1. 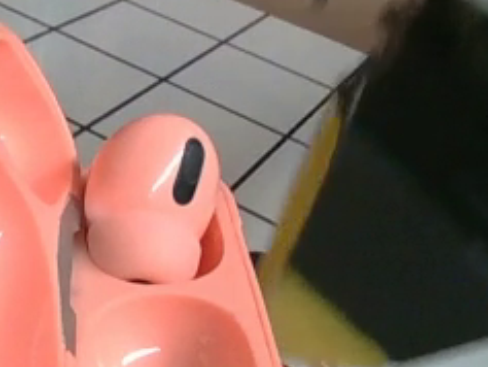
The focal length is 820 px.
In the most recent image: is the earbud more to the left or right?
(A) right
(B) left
B
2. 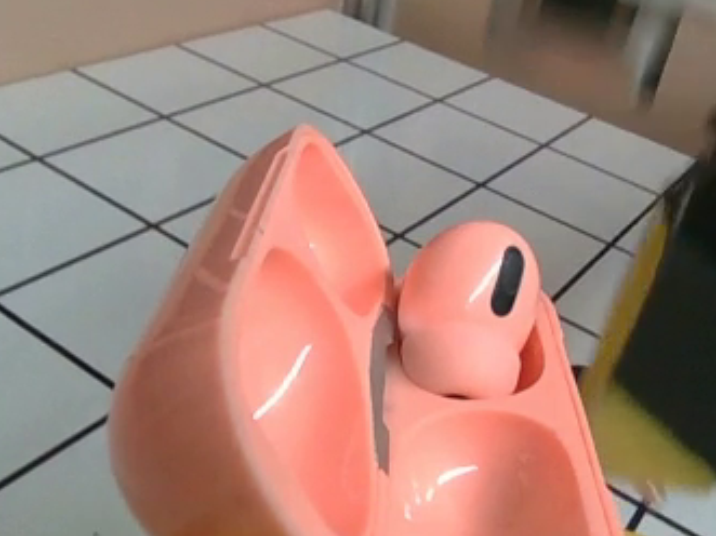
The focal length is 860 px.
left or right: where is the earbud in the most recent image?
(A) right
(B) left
A
